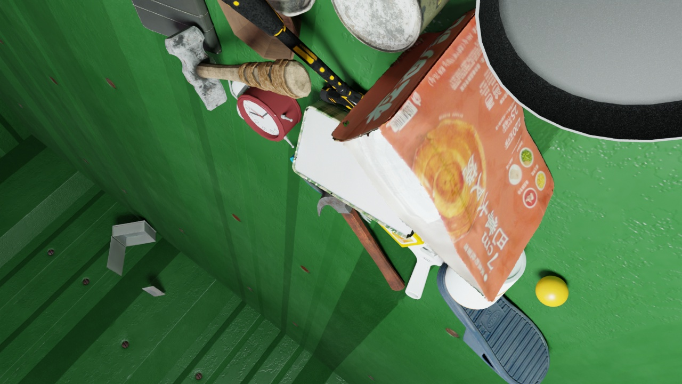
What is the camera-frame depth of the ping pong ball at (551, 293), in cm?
64.5
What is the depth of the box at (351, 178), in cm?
65.9
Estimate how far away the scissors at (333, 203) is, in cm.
86.3
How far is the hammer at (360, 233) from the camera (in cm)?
89.7
